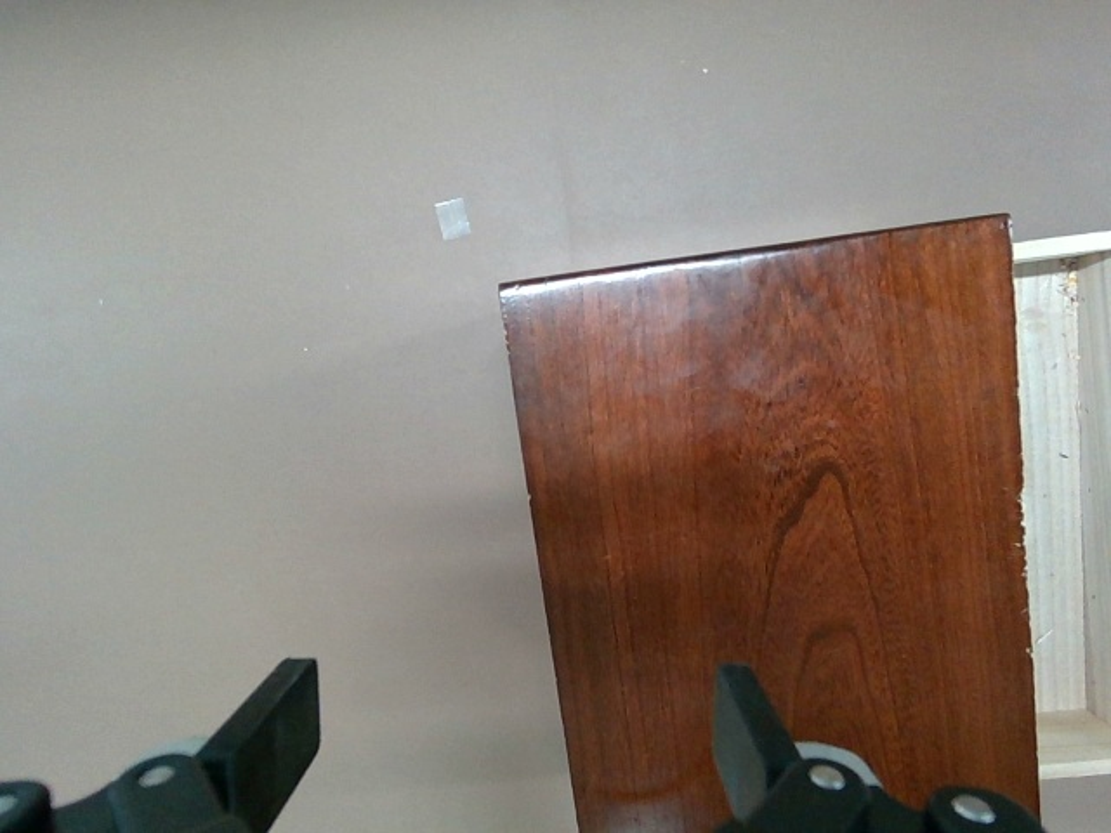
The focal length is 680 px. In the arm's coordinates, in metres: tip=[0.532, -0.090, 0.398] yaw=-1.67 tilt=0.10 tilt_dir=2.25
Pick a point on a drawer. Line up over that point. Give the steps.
Drawer: pixel (1054, 504)
Spot straight below the gripper: (568, 481)
Gap right in the picture: about 0.312 m
Gap up in the picture: about -0.040 m
Picture right, in the arm's axes = (cos(yaw), sin(yaw)) = (cos(-1.67), sin(-1.67)) = (-0.099, -0.995)
Picture up, in the arm's axes = (-sin(yaw), cos(yaw)) = (0.995, -0.099)
Move = gap right * picture right + gap up * picture up = 0.312 * (-0.099, -0.995) + (-0.040) * (0.995, -0.099) = (-0.071, -0.306) m
New position = tip + move = (0.532, -0.090) + (-0.071, -0.306) = (0.461, -0.396) m
Length of the move = sqrt((-0.071)^2 + (-0.306)^2) = 0.314 m
Lined up before moving (within 0.02 m)? 0.314 >= 0.02, so no
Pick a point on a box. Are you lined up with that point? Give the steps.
Box: pixel (782, 521)
Spot straight below the gripper: (568, 481)
Gap right in the picture: about 0.113 m
Gap up in the picture: about -0.023 m
Picture right, in the arm's axes = (cos(yaw), sin(yaw)) = (cos(-1.67), sin(-1.67)) = (-0.099, -0.995)
Picture up, in the arm's axes = (-sin(yaw), cos(yaw)) = (0.995, -0.099)
Move = gap right * picture right + gap up * picture up = 0.113 * (-0.099, -0.995) + (-0.023) * (0.995, -0.099) = (-0.034, -0.110) m
New position = tip + move = (0.532, -0.090) + (-0.034, -0.110) = (0.498, -0.200) m
Length of the move = sqrt((-0.034)^2 + (-0.110)^2) = 0.115 m
Lined up (within 0.02 m)? 0.115 >= 0.02, so no
